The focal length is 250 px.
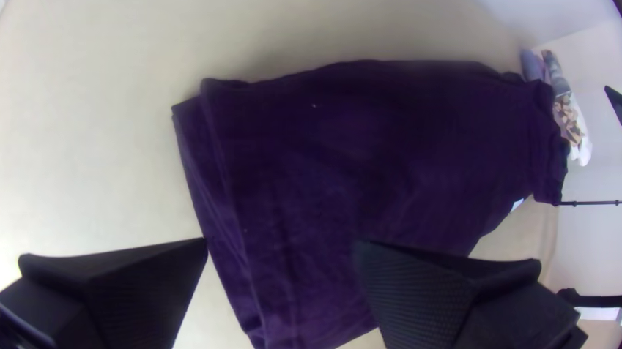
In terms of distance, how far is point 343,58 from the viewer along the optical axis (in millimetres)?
186

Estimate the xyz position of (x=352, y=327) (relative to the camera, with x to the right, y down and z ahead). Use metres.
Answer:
(0.027, 0.091, 0.130)

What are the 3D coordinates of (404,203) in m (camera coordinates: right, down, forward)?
(0.058, 0.018, 0.148)

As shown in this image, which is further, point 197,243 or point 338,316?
point 338,316

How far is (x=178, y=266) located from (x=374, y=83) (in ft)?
0.484

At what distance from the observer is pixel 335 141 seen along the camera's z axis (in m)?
0.127

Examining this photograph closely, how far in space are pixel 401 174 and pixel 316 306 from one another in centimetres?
9.1

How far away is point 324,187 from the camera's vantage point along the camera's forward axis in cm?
12.2

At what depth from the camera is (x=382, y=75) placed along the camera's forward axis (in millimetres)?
159

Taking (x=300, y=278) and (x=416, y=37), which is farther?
(x=416, y=37)

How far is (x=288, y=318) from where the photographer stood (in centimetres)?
10.7

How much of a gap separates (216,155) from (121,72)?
9.9cm

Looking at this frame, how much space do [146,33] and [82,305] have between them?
0.174 m

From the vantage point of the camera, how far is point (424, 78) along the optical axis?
0.584 ft

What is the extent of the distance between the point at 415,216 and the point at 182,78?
0.574 feet

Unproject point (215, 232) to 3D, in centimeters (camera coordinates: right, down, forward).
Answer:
(-4.8, 2.9, 11.9)

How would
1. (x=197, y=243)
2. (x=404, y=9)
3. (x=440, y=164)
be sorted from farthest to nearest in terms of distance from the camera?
(x=404, y=9), (x=440, y=164), (x=197, y=243)

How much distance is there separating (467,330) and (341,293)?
0.281 ft

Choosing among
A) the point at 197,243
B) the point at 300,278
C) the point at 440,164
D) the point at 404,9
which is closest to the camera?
the point at 197,243

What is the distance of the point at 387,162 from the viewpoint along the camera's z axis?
0.142 m

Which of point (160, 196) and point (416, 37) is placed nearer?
point (160, 196)

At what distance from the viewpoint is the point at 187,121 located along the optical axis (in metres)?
0.114

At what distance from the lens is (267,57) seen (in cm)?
16.2
